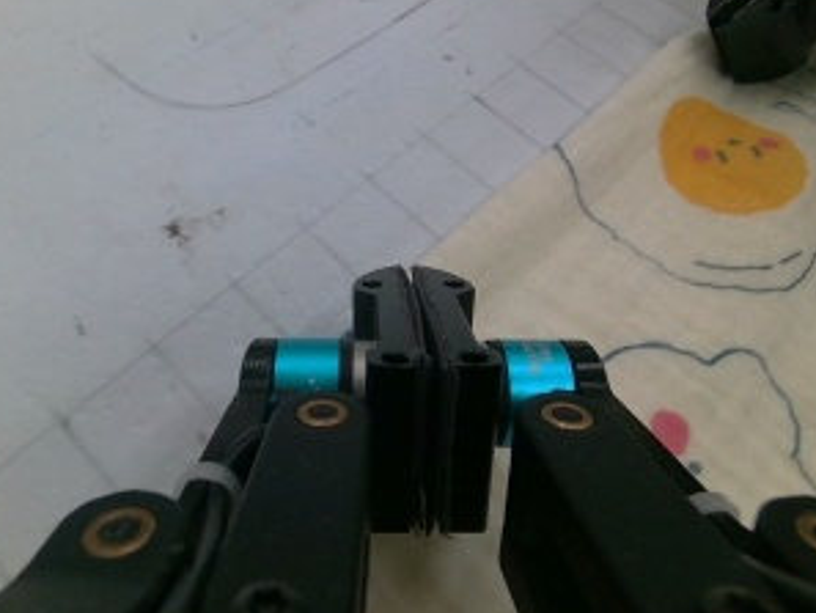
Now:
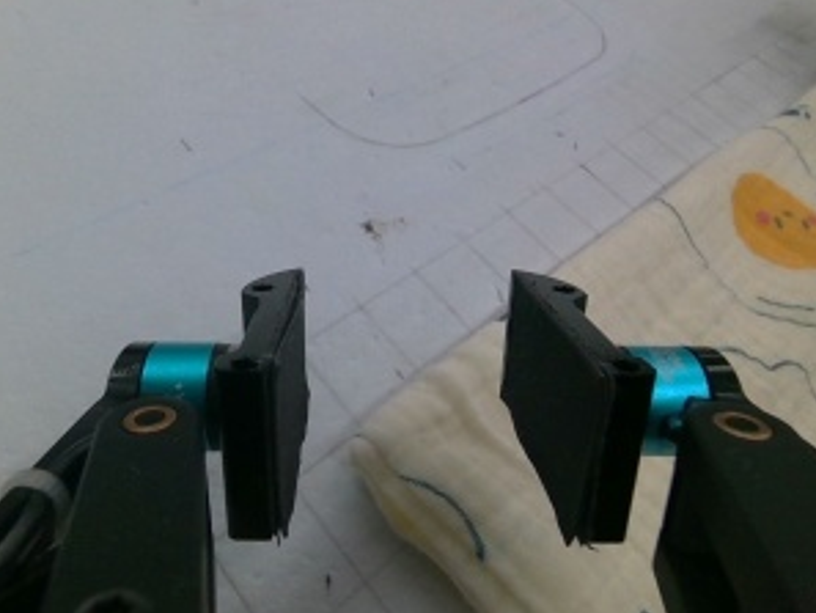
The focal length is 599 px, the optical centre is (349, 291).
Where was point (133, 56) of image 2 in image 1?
out of view
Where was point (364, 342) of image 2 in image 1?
[155, 397]
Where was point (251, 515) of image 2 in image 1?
on the gripper
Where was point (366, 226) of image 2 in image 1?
[171, 228]
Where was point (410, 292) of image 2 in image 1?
[226, 315]
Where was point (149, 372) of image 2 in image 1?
on the gripper
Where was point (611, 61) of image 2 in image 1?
out of view
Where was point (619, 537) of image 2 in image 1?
on the gripper
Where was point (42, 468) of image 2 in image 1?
on the gripper
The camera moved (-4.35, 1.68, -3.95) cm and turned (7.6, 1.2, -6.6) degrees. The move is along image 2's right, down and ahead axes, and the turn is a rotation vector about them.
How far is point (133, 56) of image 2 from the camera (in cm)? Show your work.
In image 1: out of view, so can't triangulate
Depth by eye ≈ 18.5 cm
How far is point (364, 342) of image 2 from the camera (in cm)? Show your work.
In image 1: (155, 397)
Lens distortion: small
Without the rotation = (155, 397) rotated by (-7.6, -1.2, 6.6) degrees = (119, 457)
Disparity in x = 119 − 364 = -245 px
Pixels from centre = 119 − 349 = -230 px
Depth = (focal length × move right − pixels from centre × move ahead) / disparity = (599 × (-4.35) − (-230) × (-3.95)) / (-245) = (-2605.65 − 908.5) / (-245) = -3514.15 / (-245) = 14.3 cm
